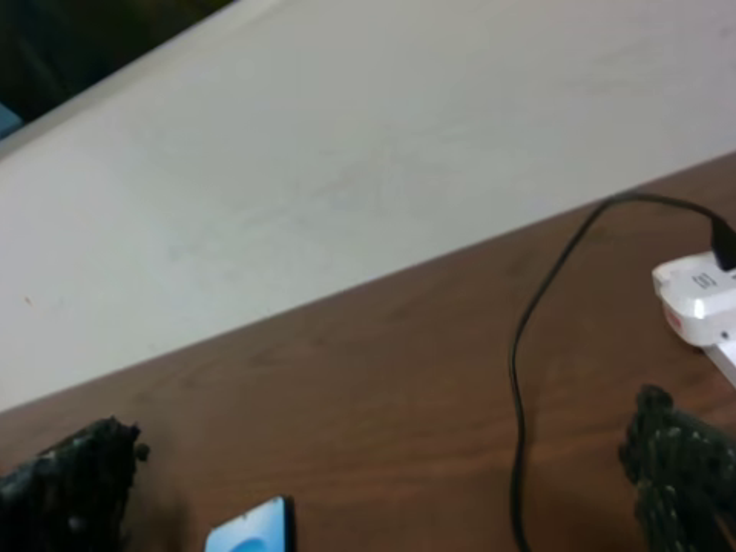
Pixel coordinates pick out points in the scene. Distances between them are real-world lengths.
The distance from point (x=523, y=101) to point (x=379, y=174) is 7.1 inches.
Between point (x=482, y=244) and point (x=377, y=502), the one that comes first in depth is point (x=377, y=502).
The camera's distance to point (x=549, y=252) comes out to 20.5 inches.
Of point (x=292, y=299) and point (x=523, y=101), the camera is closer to point (x=523, y=101).
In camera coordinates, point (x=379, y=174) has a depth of 23.8 inches.
